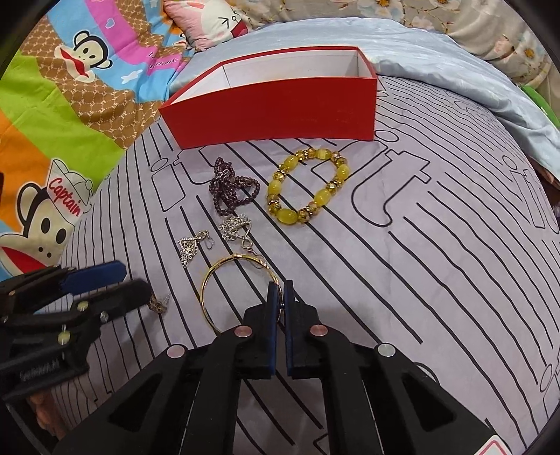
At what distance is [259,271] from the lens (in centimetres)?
14.2

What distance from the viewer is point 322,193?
157mm

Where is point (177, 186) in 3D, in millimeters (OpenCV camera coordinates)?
(-107, -51, 204)

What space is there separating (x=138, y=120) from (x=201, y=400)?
56.9 cm

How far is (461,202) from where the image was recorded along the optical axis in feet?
0.434

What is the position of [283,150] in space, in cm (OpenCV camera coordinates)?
(0.2, -8.2, 19.8)

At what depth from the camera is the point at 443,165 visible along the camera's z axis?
0.154 metres

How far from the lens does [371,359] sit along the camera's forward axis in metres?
0.065

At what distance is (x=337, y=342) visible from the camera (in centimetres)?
7.0

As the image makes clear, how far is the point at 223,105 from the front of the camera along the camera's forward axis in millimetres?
180

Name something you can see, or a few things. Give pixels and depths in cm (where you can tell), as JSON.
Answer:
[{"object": "red box", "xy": [280, 108], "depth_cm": 17.6}, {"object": "dark purple bead string", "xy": [230, 185]}, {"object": "thin gold bangle", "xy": [217, 276]}, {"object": "small dark earring", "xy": [157, 304], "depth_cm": 13.7}, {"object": "yellow bead bracelet", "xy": [308, 185]}]

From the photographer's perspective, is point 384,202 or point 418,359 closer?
point 418,359

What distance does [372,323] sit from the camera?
110 millimetres

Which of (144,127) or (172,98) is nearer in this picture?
(172,98)

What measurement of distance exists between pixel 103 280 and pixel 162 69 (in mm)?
598

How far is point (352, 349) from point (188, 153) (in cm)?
25.9

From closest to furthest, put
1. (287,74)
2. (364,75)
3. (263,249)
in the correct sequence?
(263,249), (364,75), (287,74)

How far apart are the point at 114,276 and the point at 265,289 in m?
0.123
